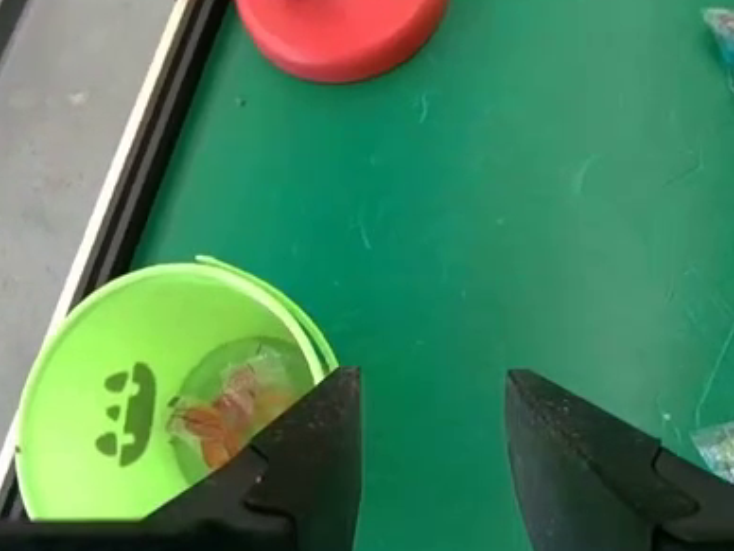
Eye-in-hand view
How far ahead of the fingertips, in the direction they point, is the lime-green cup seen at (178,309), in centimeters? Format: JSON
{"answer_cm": 20.5}
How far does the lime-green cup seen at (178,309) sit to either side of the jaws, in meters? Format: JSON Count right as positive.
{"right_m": -0.118}
